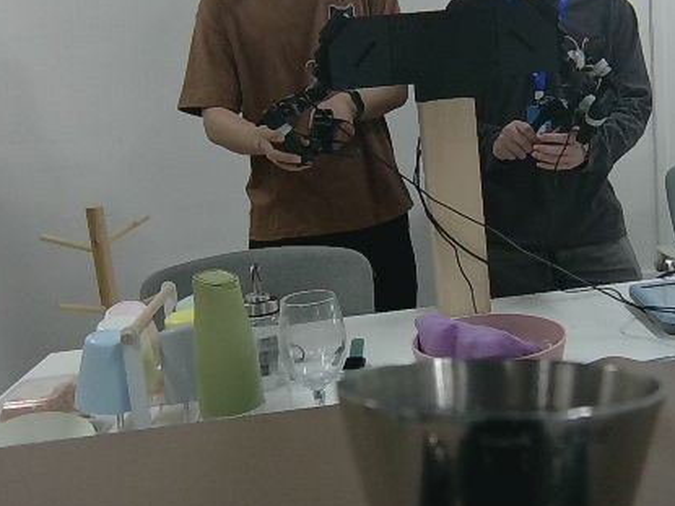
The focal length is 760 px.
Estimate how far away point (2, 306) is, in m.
2.515
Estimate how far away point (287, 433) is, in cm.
70.8
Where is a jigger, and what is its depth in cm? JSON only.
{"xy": [501, 467], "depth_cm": 18.9}
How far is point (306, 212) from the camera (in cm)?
172.8
